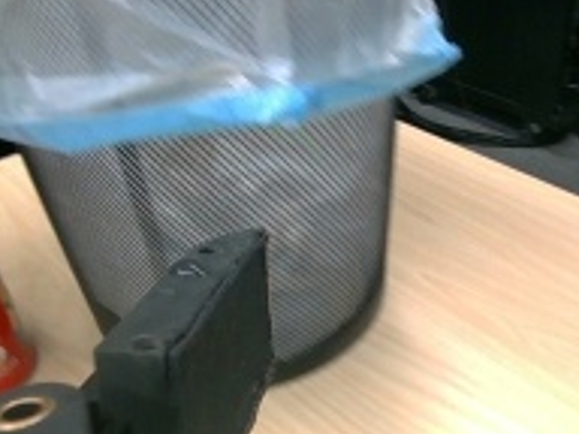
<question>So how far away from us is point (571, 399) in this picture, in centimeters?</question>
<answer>35.1 centimeters</answer>
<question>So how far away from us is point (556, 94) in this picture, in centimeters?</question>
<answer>177.5 centimeters</answer>
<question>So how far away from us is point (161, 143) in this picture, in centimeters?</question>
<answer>29.1 centimeters</answer>
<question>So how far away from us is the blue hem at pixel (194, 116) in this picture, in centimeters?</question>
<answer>25.6 centimeters</answer>
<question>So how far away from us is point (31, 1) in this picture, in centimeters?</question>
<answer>26.0 centimeters</answer>
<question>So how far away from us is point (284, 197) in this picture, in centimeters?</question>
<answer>31.9 centimeters</answer>
